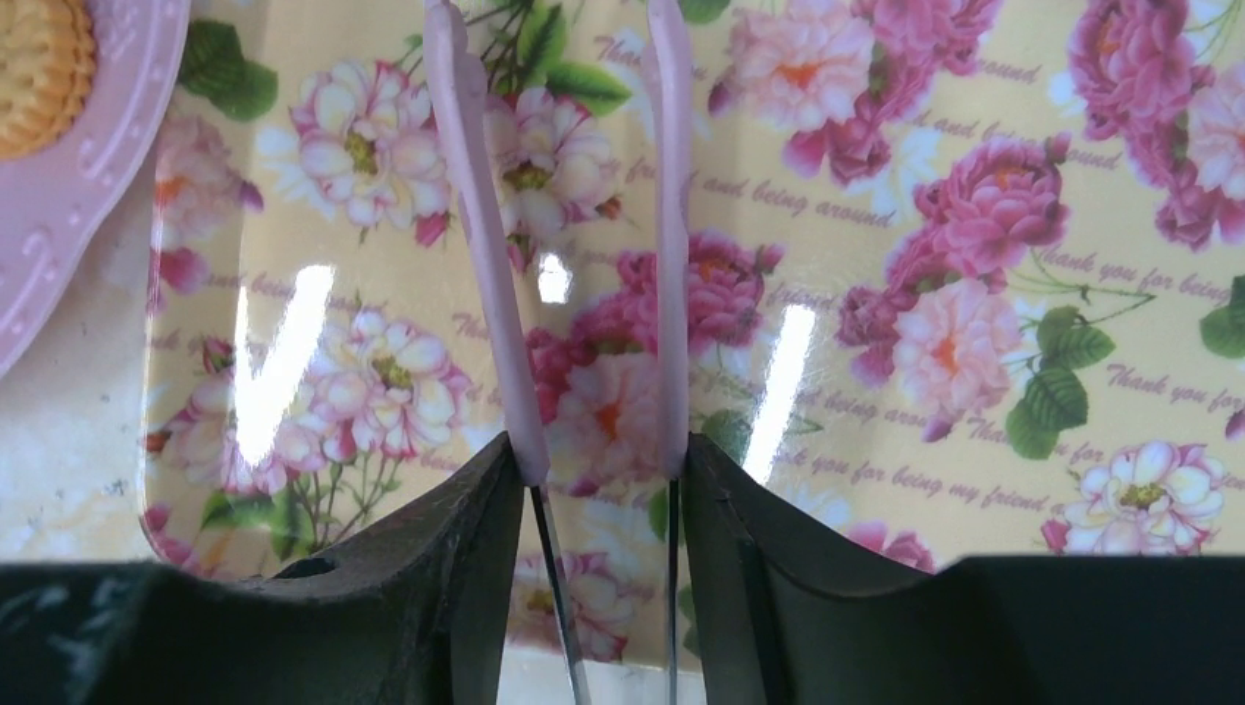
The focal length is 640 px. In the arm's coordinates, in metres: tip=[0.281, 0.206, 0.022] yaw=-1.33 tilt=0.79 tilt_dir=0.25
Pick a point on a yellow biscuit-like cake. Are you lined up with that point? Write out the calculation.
Yellow biscuit-like cake: at (57, 50)
Spot straight below the gripper: (606, 440)
Offset right in the picture ≈ -0.113 m
Offset up in the picture ≈ 0.083 m
Picture right, in the arm's axes = (cos(yaw), sin(yaw)) = (cos(-1.33), sin(-1.33)) = (0.238, -0.971)
Picture up, in the arm's axes = (-sin(yaw), cos(yaw)) = (0.971, 0.238)
Move = offset right × picture right + offset up × picture up = -0.113 × (0.238, -0.971) + 0.083 × (0.971, 0.238) = (0.054, 0.129) m
Target = tip + move = (0.281, 0.206) + (0.054, 0.129) = (0.335, 0.335) m
Length of the move = √(0.054² + 0.129²) = 0.140 m
Lined up (within 0.02 m)? 0.140 ≥ 0.02, so no
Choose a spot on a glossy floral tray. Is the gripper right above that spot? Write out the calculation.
Glossy floral tray: at (966, 268)
Spot straight below the gripper: (606, 440)
Offset right in the picture ≈ 0.083 m
Offset up in the picture ≈ 0.042 m
Picture right, in the arm's axes = (cos(yaw), sin(yaw)) = (cos(-1.33), sin(-1.33)) = (0.238, -0.971)
Picture up, in the arm's axes = (-sin(yaw), cos(yaw)) = (0.971, 0.238)
Move = offset right × picture right + offset up × picture up = 0.083 × (0.238, -0.971) + 0.042 × (0.971, 0.238) = (0.061, -0.071) m
Target = tip + move = (0.281, 0.206) + (0.061, -0.071) = (0.342, 0.135) m
Length of the move = √(0.061² + (-0.071)²) = 0.094 m
Lined up (within 0.02 m)? 0.094 ≥ 0.02, so no
